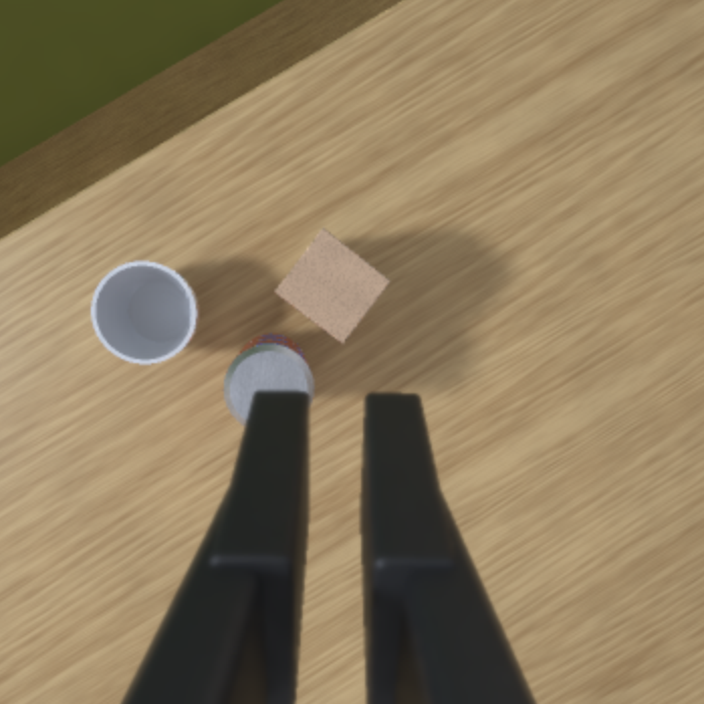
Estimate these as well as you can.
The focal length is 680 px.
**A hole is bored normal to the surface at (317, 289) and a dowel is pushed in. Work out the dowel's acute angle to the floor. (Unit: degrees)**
90 deg

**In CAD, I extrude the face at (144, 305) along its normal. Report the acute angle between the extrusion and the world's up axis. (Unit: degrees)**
0 deg

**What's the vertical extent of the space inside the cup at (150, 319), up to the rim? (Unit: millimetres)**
58 mm

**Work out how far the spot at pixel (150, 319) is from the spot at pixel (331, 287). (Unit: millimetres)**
169 mm

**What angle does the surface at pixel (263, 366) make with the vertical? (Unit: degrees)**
90 deg

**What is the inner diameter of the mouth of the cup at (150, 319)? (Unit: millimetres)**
62 mm

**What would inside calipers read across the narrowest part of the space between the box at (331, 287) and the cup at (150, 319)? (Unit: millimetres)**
54 mm

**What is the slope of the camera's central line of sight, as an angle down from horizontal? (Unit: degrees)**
83 deg

